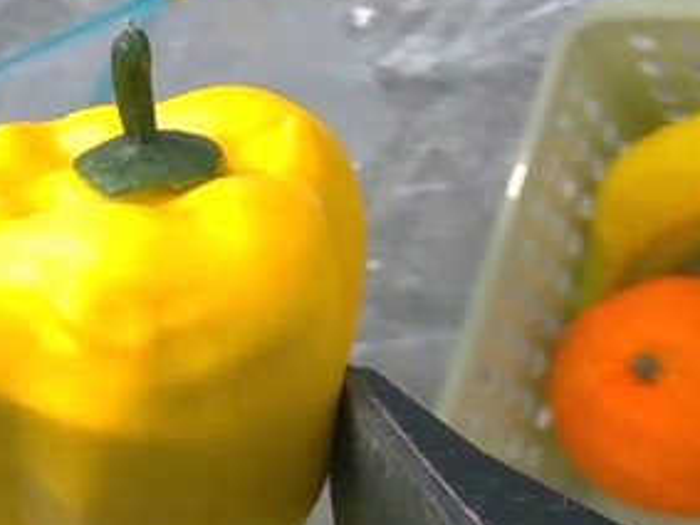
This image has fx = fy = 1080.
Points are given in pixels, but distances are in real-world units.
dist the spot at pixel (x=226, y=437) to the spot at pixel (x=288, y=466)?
1.2 centimetres
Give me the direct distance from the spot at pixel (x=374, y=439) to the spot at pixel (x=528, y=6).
40.3 centimetres
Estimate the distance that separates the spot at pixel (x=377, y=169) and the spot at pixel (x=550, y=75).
13.9 centimetres
